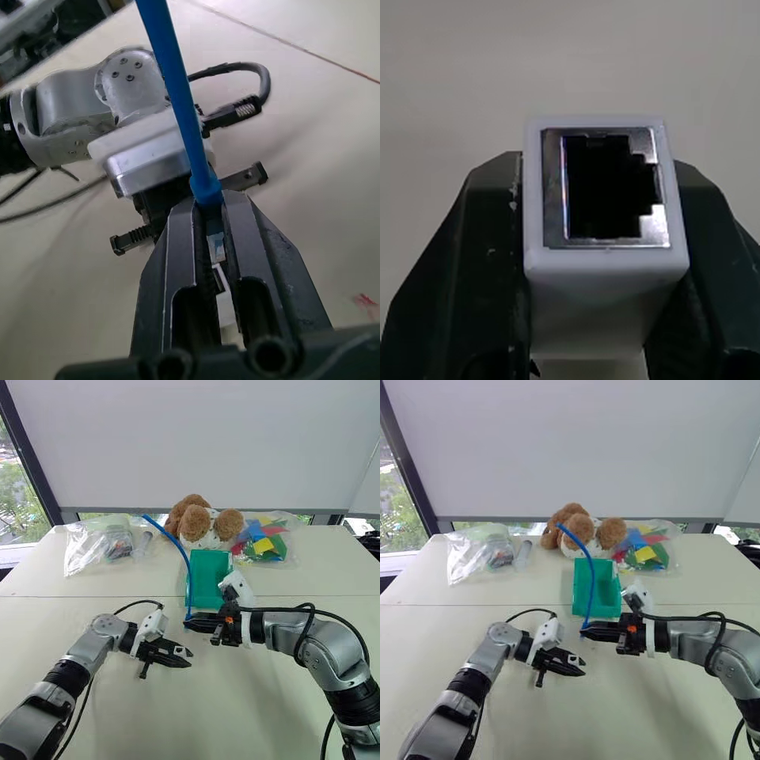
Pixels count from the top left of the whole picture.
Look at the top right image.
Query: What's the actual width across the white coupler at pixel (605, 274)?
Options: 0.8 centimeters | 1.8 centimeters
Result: 1.8 centimeters
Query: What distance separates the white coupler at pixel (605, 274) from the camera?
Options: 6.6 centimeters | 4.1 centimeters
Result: 6.6 centimeters
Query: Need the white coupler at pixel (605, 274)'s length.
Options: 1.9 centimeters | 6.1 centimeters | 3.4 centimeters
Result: 3.4 centimeters
